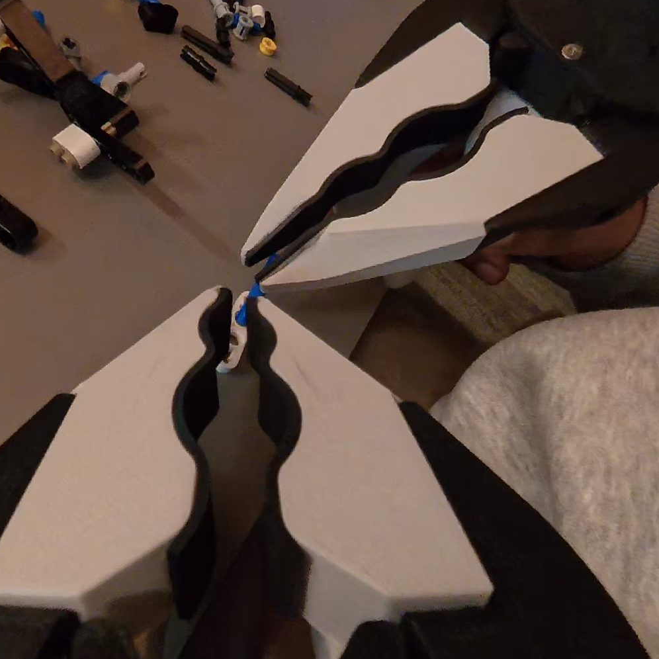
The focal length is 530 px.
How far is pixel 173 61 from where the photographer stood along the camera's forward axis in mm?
216

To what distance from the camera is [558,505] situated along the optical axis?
0.509ft

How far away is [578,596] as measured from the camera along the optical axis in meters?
0.07

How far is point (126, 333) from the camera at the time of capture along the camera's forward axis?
0.15 meters

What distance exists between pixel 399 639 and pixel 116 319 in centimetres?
11.8

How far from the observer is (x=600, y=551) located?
0.14 meters

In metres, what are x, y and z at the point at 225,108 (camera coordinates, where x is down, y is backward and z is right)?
(-0.091, -0.220, -0.045)

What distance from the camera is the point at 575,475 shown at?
0.16 meters

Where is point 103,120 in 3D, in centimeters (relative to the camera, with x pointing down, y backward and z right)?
(-6.5, -16.0, -7.2)

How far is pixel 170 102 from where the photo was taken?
0.20 metres

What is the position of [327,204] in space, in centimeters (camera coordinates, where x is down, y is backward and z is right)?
(-3.7, -16.6, -0.3)

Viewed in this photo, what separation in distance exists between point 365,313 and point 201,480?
141 mm

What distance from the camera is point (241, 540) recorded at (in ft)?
0.45

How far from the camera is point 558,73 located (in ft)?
0.58
